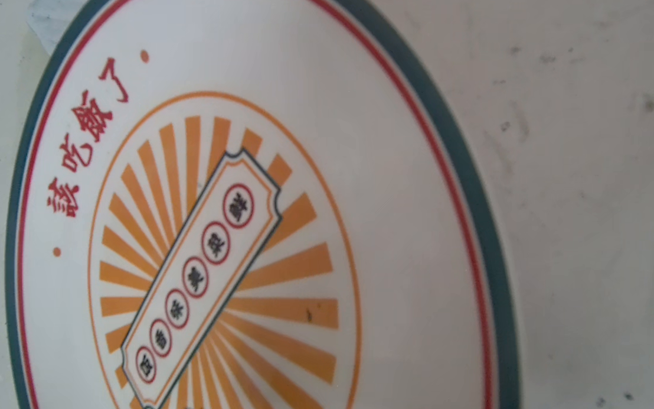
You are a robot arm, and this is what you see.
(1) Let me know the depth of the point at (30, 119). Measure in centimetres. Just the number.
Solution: 14.7
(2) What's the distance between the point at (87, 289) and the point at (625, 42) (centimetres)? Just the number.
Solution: 17.7
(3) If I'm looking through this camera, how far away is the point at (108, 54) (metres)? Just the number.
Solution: 0.128
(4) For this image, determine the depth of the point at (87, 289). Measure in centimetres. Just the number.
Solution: 14.2
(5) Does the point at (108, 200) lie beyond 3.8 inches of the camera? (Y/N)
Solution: Y
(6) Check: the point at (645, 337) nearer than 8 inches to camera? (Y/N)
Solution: Y
